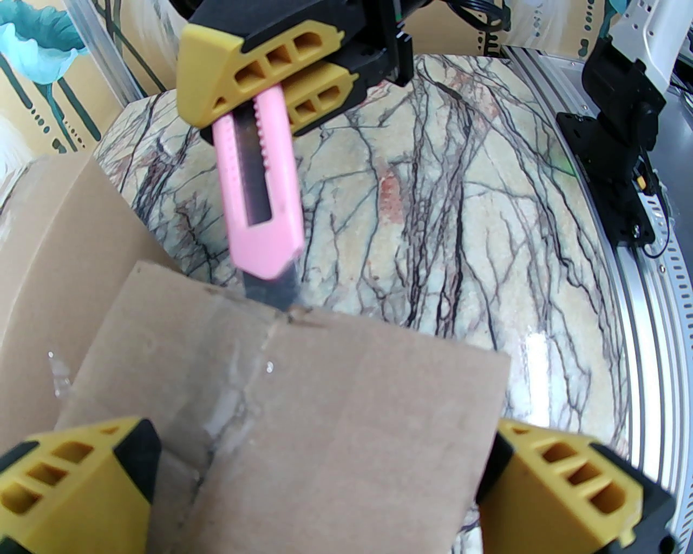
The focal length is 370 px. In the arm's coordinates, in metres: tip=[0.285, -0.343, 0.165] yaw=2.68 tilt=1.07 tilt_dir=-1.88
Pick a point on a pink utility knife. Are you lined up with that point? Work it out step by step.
Pink utility knife: at (261, 195)
Spot straight below the gripper: (296, 432)
Gap right in the image ≈ -0.006 m
Gap up in the image ≈ 0.072 m
Image right, in the arm's axes = (cos(yaw), sin(yaw)) = (cos(2.68), sin(2.68)) = (-0.895, 0.445)
Image up, in the arm's axes = (-sin(yaw), cos(yaw)) = (-0.445, -0.895)
Move = gap right × image right + gap up × image up = -0.006 × (-0.895, 0.445) + 0.072 × (-0.445, -0.895) = (-0.027, -0.067) m
Target = tip + move = (0.285, -0.343) + (-0.027, -0.067) = (0.258, -0.410) m
Length of the move = √((-0.027)² + (-0.067)²) = 0.072 m
Lined up (within 0.02 m)? 0.072 ≥ 0.02, so no
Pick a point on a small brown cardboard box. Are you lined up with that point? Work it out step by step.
Small brown cardboard box: at (314, 432)
Spot straight below the gripper: (296, 432)
Gap right in the image ≈ 0.008 m
Gap up in the image ≈ -0.001 m
Image right, in the arm's axes = (cos(yaw), sin(yaw)) = (cos(2.68), sin(2.68)) = (-0.895, 0.445)
Image up, in the arm's axes = (-sin(yaw), cos(yaw)) = (-0.445, -0.895)
Move = gap right × image right + gap up × image up = 0.008 × (-0.895, 0.445) + (-0.001) × (-0.445, -0.895) = (-0.007, 0.004) m
Target = tip + move = (0.285, -0.343) + (-0.007, 0.004) = (0.278, -0.339) m
Length of the move = √((-0.007)² + 0.004²) = 0.008 m
Lined up (within 0.02 m)? 0.008 < 0.02, so yes
